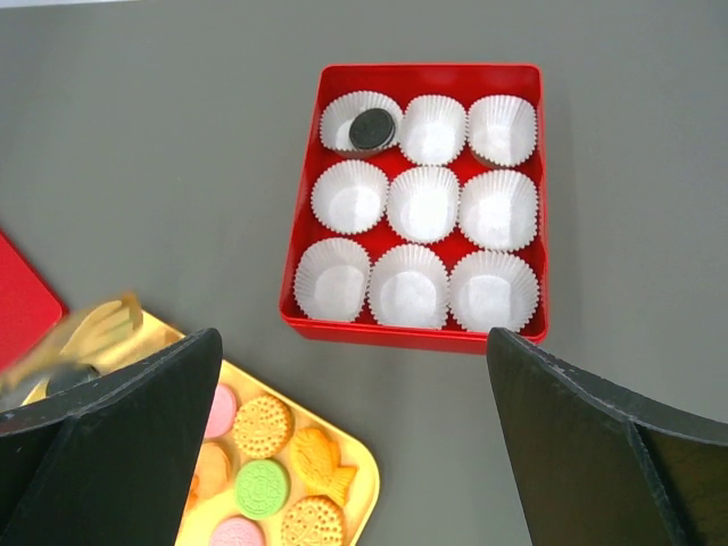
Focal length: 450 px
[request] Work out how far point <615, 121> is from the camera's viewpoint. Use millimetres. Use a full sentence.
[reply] Point <615, 121> appears at a camera distance of 426 mm.
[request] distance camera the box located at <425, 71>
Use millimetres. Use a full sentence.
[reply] The box located at <425, 71> is at a depth of 416 mm.
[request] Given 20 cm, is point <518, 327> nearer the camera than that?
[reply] no
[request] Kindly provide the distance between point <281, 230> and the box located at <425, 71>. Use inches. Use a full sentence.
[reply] The direct distance between point <281, 230> and the box located at <425, 71> works out to 8.0 in.
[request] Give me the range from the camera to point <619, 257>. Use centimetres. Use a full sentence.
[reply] From where the picture was taken, point <619, 257> is about 38.0 cm away.
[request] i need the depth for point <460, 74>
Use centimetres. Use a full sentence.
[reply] In this image, the depth of point <460, 74> is roughly 41.5 cm.
